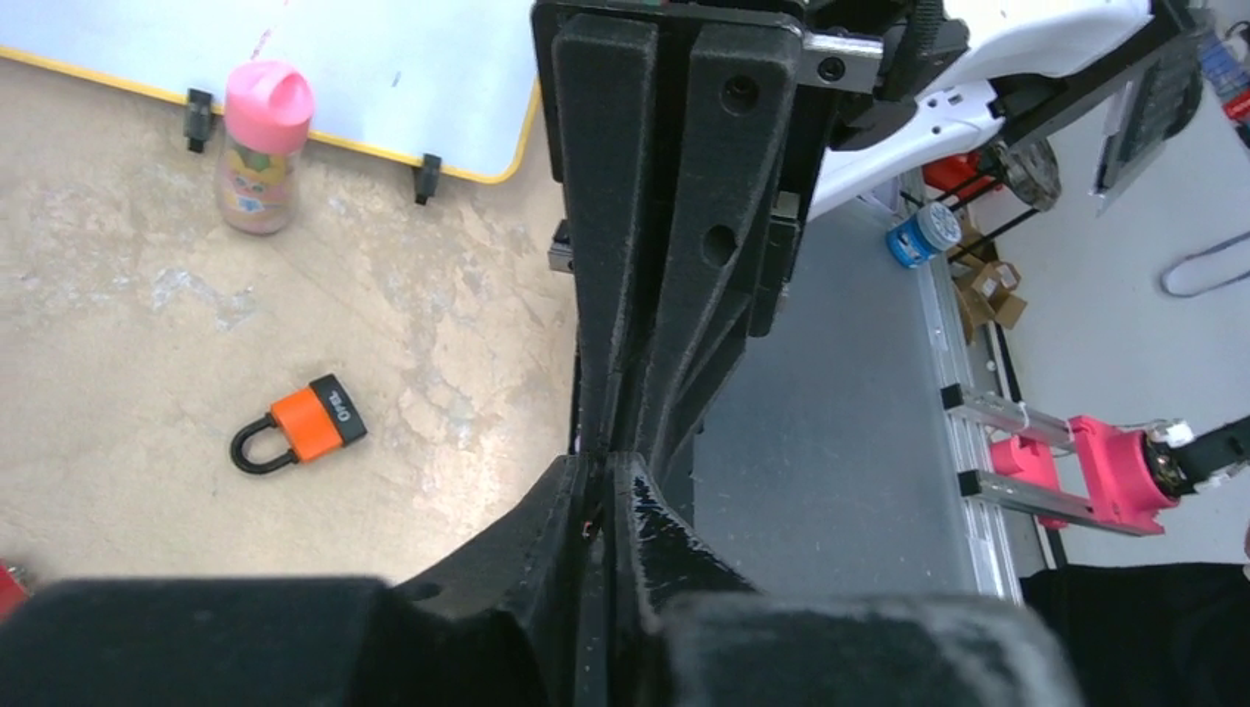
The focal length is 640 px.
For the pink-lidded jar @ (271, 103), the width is 4.1 cm.
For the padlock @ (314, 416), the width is 4.0 cm.
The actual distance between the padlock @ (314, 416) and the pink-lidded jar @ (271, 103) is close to 18.0 cm.
